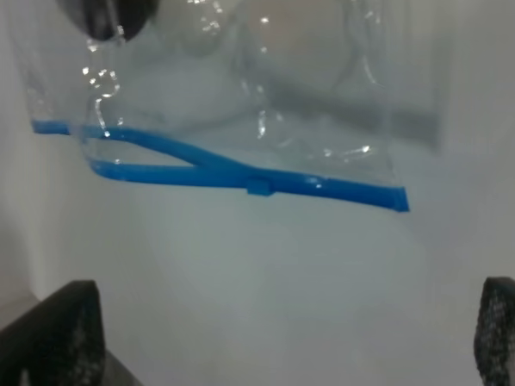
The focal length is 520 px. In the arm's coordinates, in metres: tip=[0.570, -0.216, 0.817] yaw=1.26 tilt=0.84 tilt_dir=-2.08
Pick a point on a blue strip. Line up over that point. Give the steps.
Blue strip: at (308, 185)
Going straight down, the gripper lands at: (468, 225)
Offset right in the image ≈ -0.074 m
Offset up in the image ≈ -0.002 m
Image right, in the arm's axes = (cos(yaw), sin(yaw)) = (cos(1.26), sin(1.26)) = (0.306, 0.952)
Image up, in the arm's axes = (-sin(yaw), cos(yaw)) = (-0.952, 0.306)
Move = offset right × image right + offset up × image up = -0.074 × (0.306, 0.952) + (-0.002) × (-0.952, 0.306) = (-0.021, -0.071) m
New position = tip + move = (0.570, -0.216) + (-0.021, -0.071) = (0.549, -0.287) m
Distance to move = √((-0.021)² + (-0.071)²) = 0.074 m
Lined up to begin with (within 0.02 m)? 0.074 ≥ 0.02, so no
